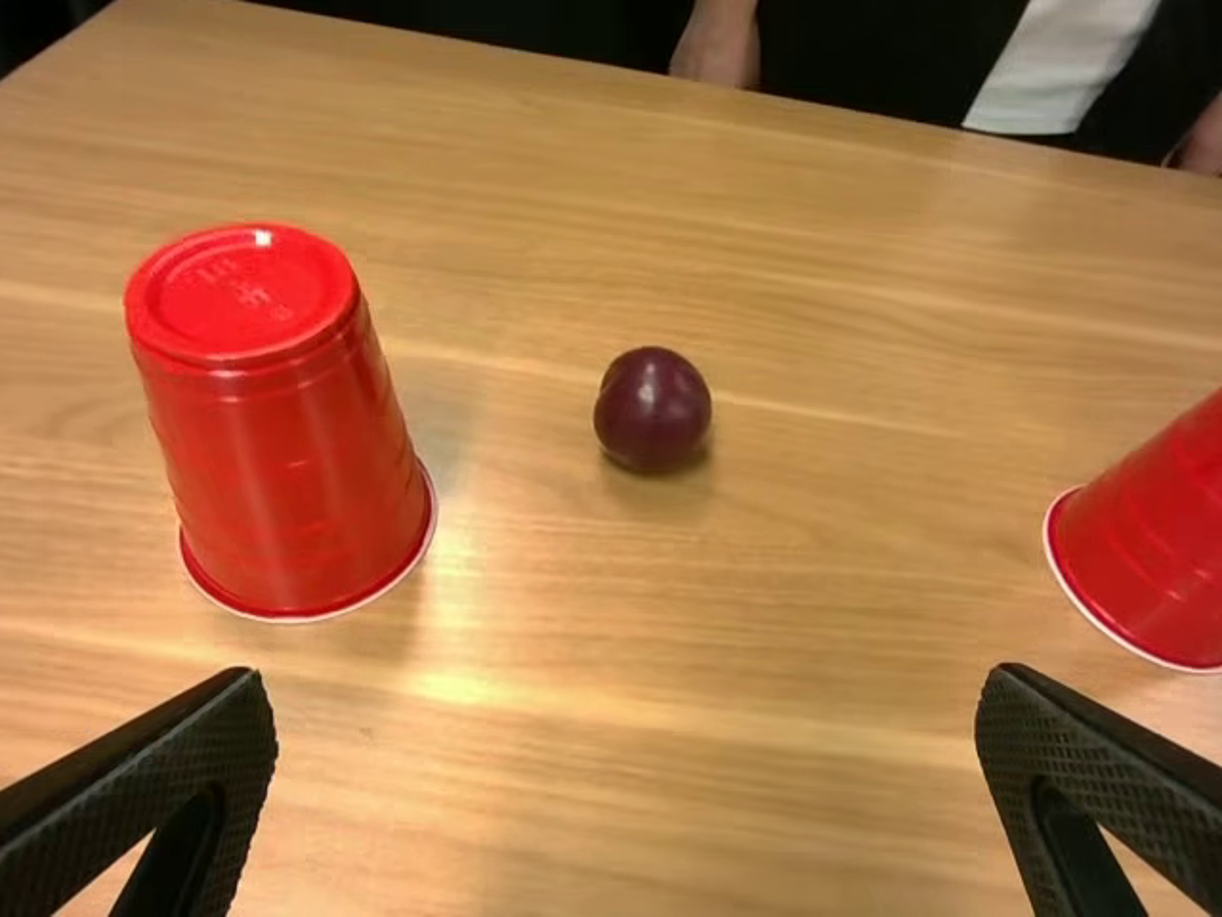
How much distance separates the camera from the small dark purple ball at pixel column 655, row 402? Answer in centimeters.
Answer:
31 centimeters
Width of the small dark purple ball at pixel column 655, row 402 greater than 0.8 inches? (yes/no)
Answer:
yes
